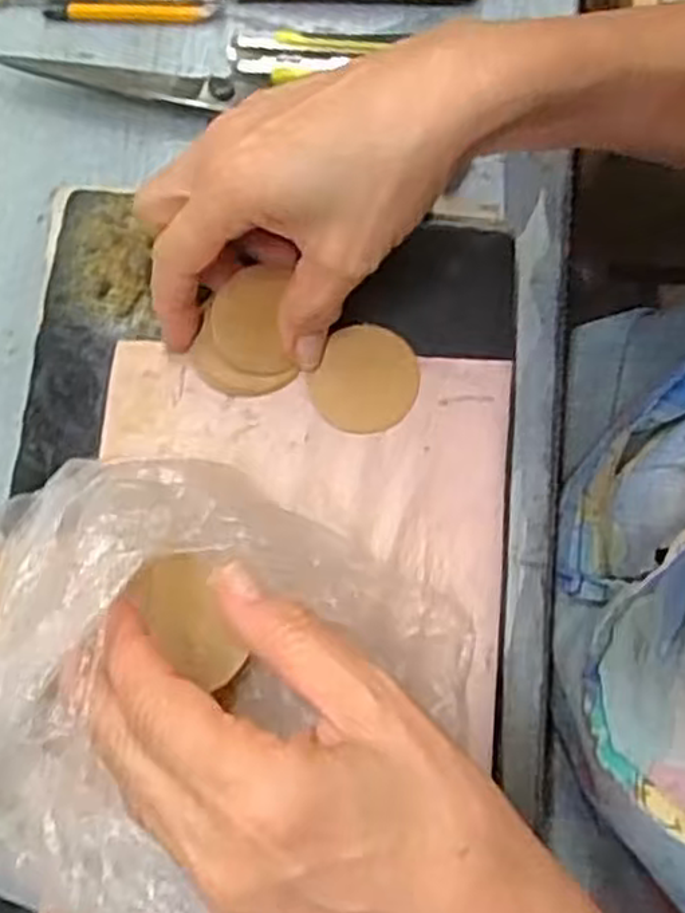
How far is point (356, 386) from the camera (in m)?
0.379
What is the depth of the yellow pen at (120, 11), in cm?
46.4
